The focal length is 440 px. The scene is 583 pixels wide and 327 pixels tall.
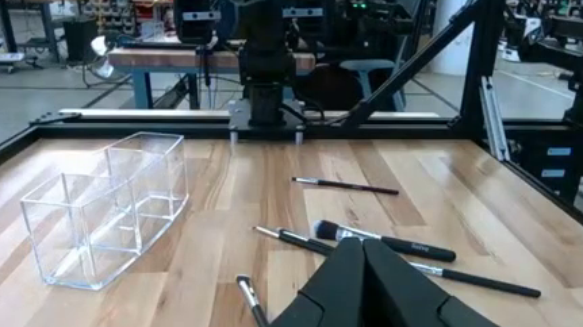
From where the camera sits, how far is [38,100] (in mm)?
3828

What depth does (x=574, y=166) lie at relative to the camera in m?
0.79

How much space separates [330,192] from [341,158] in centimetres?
12.2

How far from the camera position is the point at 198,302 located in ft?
1.17

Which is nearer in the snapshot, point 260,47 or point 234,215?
point 234,215

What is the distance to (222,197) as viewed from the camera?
1.758 feet

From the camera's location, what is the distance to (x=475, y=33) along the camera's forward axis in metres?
0.70

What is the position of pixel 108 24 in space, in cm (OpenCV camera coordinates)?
(-175.0, -133.2, 444.2)

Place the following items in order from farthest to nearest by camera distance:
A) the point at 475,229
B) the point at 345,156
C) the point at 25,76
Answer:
the point at 25,76 → the point at 345,156 → the point at 475,229

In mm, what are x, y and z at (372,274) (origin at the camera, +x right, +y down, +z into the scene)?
(16, 22, 84)

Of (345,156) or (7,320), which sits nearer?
(7,320)

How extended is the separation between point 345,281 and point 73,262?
0.40 metres

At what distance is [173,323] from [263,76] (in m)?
0.46

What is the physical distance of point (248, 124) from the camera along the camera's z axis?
744mm

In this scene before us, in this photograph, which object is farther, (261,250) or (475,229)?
(475,229)

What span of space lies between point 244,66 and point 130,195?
28.5 centimetres

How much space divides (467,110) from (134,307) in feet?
2.06

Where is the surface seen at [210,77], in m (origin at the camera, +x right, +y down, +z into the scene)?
(-0.304, -0.324, 1.714)

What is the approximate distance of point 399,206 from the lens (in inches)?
20.41

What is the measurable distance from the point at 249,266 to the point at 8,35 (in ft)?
17.02

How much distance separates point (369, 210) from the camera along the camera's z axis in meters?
0.51

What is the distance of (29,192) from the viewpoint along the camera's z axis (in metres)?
0.55

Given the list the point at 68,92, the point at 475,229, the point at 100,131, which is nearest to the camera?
the point at 475,229
